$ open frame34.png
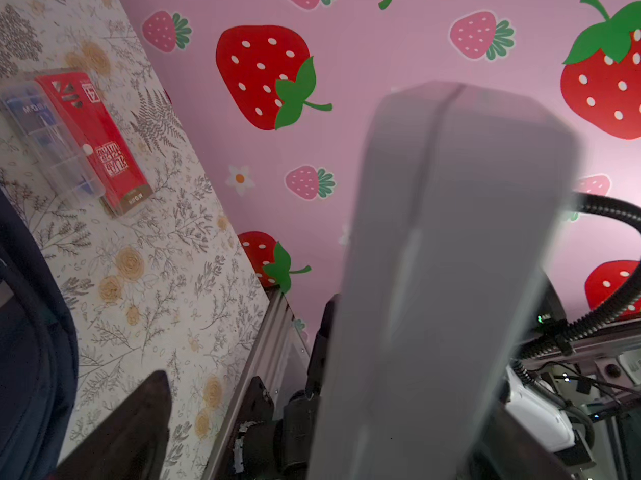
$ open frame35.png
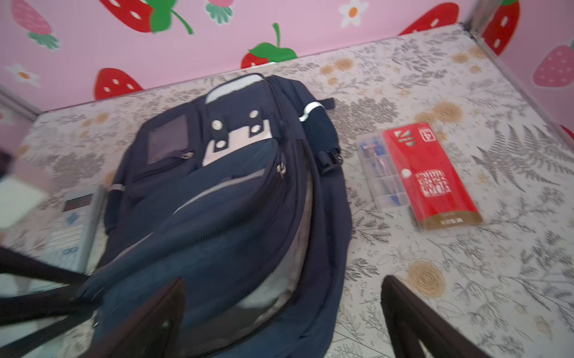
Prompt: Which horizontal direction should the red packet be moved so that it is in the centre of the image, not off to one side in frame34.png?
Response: right

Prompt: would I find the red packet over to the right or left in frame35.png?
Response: right

